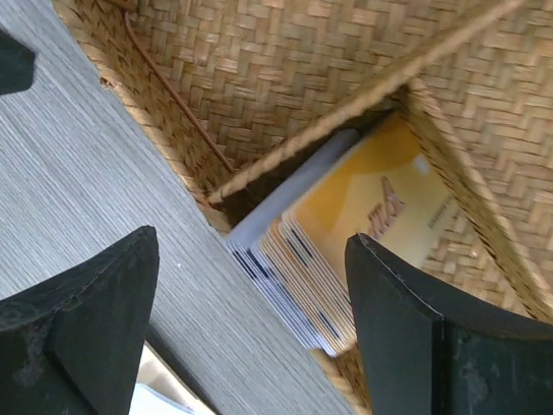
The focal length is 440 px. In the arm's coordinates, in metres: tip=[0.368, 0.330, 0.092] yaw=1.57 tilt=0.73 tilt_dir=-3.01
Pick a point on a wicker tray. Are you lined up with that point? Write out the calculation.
Wicker tray: at (252, 41)
Spot straight below the gripper: (253, 231)
Error right in the picture ≈ -0.009 m
Error up in the picture ≈ 0.075 m
Picture right, in the arm's axes = (cos(yaw), sin(yaw)) = (cos(1.57), sin(1.57)) = (0.001, 1.000)
Picture up, in the arm's axes = (-sin(yaw), cos(yaw)) = (-1.000, 0.001)
Move = error right * picture right + error up * picture up = -0.009 * (0.001, 1.000) + 0.075 * (-1.000, 0.001) = (-0.075, -0.009) m
Goal = tip + move = (0.368, 0.330) + (-0.075, -0.009) = (0.293, 0.321) m
Distance to move = sqrt((-0.075)^2 + (-0.009)^2) = 0.076 m
Lined up (within 0.02 m)? 0.076 >= 0.02, so no
